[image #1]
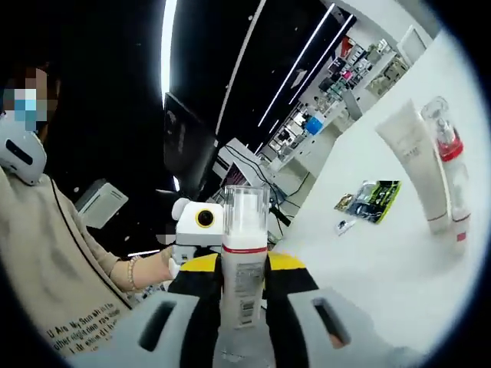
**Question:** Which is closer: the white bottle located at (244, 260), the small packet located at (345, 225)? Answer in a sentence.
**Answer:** Of the two, the white bottle located at (244, 260) and the small packet located at (345, 225), the one nearest the camera is the white bottle.

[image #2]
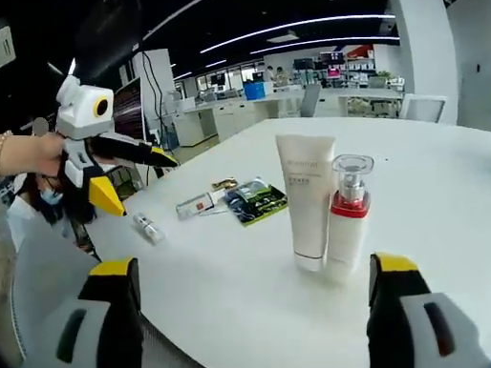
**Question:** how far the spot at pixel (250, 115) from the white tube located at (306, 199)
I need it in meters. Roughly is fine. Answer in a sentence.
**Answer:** A string stretched from the spot at pixel (250, 115) to the white tube located at (306, 199) would measure 2.7 m.

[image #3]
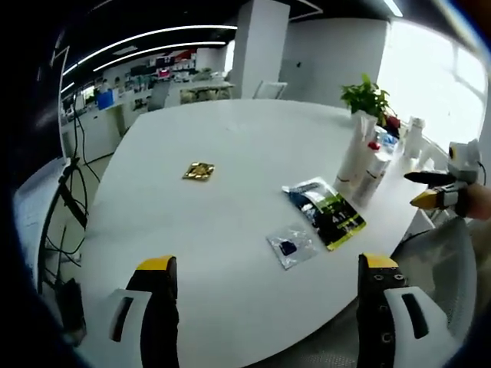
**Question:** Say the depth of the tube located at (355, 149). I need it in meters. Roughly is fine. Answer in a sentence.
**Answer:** Looking through the camera, the tube located at (355, 149) is about 0.3 m away.

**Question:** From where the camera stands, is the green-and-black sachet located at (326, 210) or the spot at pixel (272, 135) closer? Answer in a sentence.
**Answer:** Looking at the green-and-black sachet located at (326, 210) and the spot at pixel (272, 135), what sits nearer the lens is the green-and-black sachet located at (326, 210).

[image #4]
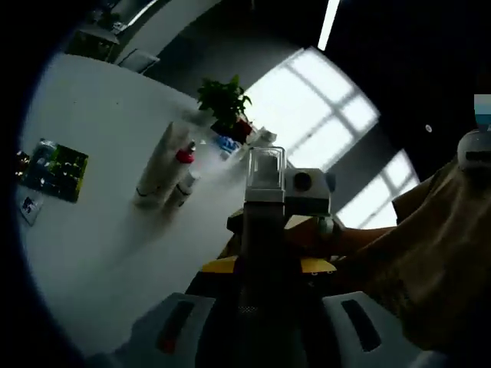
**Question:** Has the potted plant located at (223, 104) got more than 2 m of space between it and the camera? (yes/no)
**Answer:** no

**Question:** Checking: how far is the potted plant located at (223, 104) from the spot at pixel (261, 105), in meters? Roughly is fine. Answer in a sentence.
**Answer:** As the crow flies, the potted plant located at (223, 104) to the spot at pixel (261, 105) is 1.6 m.

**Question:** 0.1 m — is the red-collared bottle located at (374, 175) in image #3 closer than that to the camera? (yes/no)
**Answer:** no

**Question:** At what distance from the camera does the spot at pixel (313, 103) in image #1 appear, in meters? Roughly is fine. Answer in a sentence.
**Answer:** Looking through the camera, the spot at pixel (313, 103) in image #1 is about 4.9 m away.

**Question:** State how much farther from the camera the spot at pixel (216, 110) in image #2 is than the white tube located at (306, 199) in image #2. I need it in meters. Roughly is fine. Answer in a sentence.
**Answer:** With the white tube located at (306, 199) in image #2 set to zero depth, the spot at pixel (216, 110) in image #2 sits at 2.9 m.

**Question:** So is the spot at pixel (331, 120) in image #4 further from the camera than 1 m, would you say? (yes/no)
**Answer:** yes

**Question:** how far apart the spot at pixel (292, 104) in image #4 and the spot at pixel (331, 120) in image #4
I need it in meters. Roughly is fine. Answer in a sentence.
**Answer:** The distance of the spot at pixel (292, 104) in image #4 from the spot at pixel (331, 120) in image #4 is about 0.7 m.

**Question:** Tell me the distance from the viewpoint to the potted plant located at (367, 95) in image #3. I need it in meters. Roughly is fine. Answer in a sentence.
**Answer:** The range from the camera to the potted plant located at (367, 95) in image #3 is 0.7 m.

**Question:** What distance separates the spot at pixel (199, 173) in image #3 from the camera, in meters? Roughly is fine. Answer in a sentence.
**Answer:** Along the camera's viewing axis, the spot at pixel (199, 173) in image #3 is 0.3 m out.

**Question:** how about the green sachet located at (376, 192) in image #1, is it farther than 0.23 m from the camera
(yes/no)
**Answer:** yes

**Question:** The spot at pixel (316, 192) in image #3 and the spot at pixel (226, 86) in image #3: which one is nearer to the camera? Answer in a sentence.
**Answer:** Of the spot at pixel (316, 192) in image #3 and the spot at pixel (226, 86) in image #3, the one in front from the camera's view is the spot at pixel (316, 192) in image #3.

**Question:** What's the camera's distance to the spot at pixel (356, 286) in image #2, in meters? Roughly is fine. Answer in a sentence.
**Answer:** The spot at pixel (356, 286) in image #2 appears at a camera distance of 0.2 m.

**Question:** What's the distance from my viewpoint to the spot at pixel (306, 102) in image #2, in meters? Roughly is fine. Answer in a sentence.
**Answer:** Seen from the camera, the spot at pixel (306, 102) in image #2 lies at a depth of 2.0 m.

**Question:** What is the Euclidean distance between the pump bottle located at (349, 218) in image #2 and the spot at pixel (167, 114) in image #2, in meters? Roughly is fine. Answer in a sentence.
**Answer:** A string stretched from the pump bottle located at (349, 218) in image #2 to the spot at pixel (167, 114) in image #2 would measure 4.2 m.

